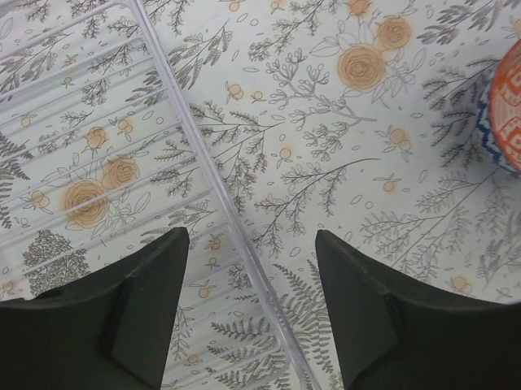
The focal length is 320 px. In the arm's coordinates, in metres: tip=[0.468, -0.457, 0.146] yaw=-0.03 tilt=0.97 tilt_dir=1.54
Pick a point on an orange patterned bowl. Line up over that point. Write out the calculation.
Orange patterned bowl: pixel (505, 91)
Going straight down, the gripper lands at: (254, 232)
Gap right in the picture: about 0.159 m
Gap up in the picture: about 0.090 m
Picture right, in the arm's axes = (cos(yaw), sin(yaw)) = (cos(-0.03), sin(-0.03)) = (1.000, -0.030)
Picture up, in the arm's axes = (-sin(yaw), cos(yaw)) = (0.030, 1.000)
Move = gap right * picture right + gap up * picture up = 0.159 * (1.000, -0.030) + 0.090 * (0.030, 1.000) = (0.162, 0.085) m
Target = tip + move = (0.468, -0.457) + (0.162, 0.085) = (0.630, -0.372) m
Length of the move = sqrt(0.162^2 + 0.085^2) = 0.183 m
Lined up to begin with (within 0.02 m)? 0.183 >= 0.02, so no
